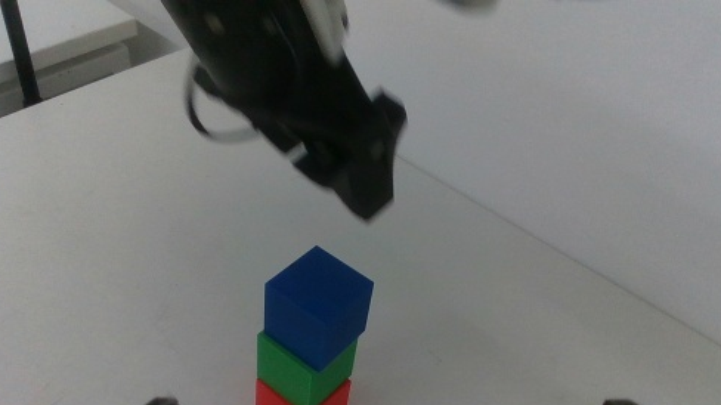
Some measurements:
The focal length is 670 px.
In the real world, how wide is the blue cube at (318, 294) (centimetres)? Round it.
Close to 7 cm.
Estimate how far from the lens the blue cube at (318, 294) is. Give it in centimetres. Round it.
41 cm, roughly.
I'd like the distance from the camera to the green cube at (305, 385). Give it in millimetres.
It's about 449 mm away.
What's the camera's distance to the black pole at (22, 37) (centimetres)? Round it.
76 cm or so.
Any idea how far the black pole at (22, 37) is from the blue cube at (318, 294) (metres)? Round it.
It comes to 0.57 m.
